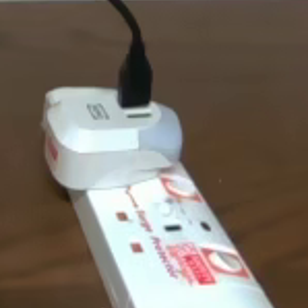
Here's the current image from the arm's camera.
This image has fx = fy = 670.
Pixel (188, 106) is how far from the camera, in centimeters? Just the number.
49.9
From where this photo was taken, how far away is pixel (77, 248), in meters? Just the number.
0.356
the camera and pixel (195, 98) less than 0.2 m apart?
no
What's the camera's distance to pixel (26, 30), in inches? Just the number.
22.2
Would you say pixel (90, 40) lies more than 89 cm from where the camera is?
no
